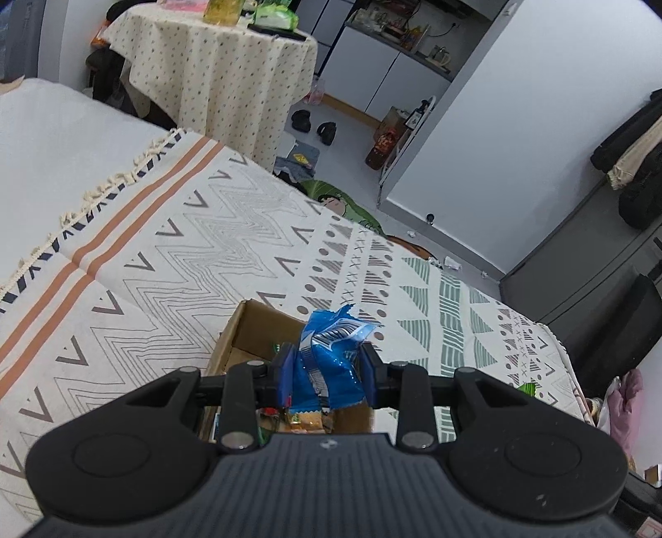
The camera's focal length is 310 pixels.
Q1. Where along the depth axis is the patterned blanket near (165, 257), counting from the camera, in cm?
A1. I'd estimate 40.2 cm.

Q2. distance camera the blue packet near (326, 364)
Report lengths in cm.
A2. Somewhere near 13.2 cm.

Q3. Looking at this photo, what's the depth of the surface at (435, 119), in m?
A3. 1.285 m.

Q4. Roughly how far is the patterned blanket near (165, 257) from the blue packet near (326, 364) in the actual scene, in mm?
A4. My estimate is 363 mm.

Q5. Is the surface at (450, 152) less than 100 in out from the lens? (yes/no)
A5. Yes

